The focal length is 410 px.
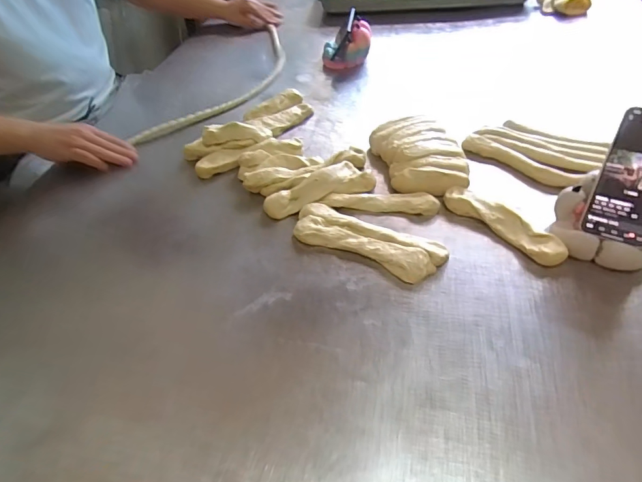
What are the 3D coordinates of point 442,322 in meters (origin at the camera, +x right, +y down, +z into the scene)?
(0.137, 0.092, 0.470)

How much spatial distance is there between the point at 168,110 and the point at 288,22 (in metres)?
0.40

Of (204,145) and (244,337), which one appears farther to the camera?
(204,145)

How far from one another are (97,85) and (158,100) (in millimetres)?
158

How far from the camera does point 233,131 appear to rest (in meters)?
0.69

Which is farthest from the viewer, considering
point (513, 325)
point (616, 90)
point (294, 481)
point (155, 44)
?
point (155, 44)

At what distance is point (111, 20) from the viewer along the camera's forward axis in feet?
4.68

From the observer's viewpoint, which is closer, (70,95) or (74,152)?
(74,152)

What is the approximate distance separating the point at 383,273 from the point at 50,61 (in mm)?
791

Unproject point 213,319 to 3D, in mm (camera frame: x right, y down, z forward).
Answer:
(-128, 92, 490)

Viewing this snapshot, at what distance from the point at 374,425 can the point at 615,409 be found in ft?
0.75

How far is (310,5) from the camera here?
4.001 feet

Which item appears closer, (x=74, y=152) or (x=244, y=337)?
(x=244, y=337)

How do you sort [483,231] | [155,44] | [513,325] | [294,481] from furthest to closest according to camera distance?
[155,44] → [483,231] → [513,325] → [294,481]

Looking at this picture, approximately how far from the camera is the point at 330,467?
37.6 cm

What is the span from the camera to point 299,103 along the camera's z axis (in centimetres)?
80.7

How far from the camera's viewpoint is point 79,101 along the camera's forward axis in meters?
0.88

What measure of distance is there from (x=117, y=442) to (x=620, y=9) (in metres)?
1.37

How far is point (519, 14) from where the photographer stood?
1096mm

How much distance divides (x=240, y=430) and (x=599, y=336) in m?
0.39

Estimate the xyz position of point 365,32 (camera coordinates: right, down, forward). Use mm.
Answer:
(96, -449, 893)

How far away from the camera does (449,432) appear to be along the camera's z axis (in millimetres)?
392

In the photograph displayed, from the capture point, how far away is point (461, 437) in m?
0.39
